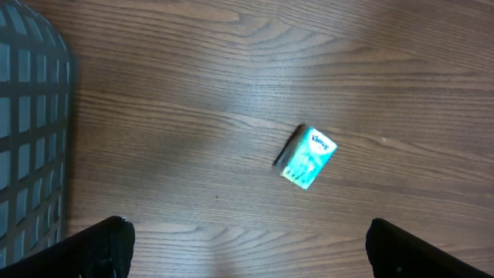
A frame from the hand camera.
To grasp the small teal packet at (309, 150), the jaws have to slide right.
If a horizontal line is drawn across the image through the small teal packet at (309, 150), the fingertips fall below it.
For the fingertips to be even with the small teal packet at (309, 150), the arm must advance 8in.
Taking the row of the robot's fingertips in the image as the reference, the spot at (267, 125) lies above it.
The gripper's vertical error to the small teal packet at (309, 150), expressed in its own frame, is 3in down.
